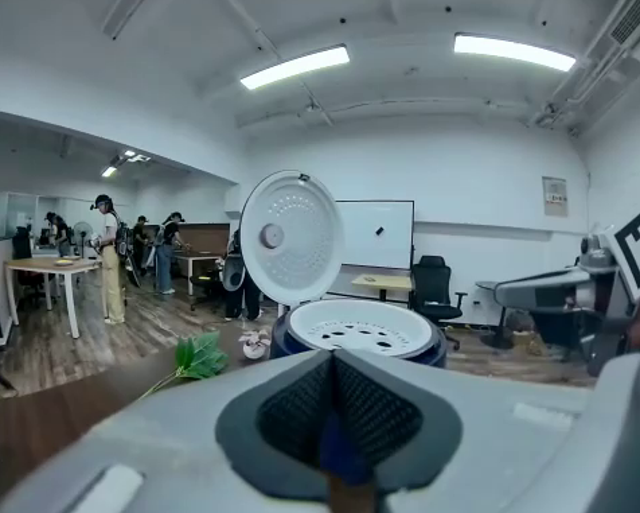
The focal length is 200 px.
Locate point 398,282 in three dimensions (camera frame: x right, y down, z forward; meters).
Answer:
(0.864, 0.286, 2.155)

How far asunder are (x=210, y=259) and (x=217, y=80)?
2.942 meters

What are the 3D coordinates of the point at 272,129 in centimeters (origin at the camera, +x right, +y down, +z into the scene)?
(-85.3, -221.5, 318.9)

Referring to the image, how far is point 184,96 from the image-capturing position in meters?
2.108

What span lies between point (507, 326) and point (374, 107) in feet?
11.733

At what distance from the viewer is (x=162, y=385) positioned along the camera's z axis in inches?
14.08

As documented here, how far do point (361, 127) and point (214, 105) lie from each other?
7.698 feet

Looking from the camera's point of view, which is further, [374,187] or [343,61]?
[374,187]

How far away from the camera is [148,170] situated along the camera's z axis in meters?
4.256

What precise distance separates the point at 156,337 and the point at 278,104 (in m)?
3.493

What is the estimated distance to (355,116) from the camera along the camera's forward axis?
2.680 metres

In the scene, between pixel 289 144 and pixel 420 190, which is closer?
pixel 420 190

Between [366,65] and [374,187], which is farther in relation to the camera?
[374,187]

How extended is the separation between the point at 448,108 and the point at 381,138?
1062 mm

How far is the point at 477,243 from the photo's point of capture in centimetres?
231.1

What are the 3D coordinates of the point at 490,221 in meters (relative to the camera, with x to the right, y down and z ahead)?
(2.251, -0.452, 2.201)

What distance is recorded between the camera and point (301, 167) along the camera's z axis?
10.184 feet

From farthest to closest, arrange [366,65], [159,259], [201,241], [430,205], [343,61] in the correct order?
1. [201,241]
2. [159,259]
3. [430,205]
4. [366,65]
5. [343,61]

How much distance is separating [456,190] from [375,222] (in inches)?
47.31

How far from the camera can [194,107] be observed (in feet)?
7.512

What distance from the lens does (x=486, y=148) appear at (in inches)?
83.40

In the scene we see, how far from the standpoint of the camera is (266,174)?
10.940 ft

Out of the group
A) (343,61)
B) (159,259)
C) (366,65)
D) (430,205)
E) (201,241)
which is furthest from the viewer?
(201,241)
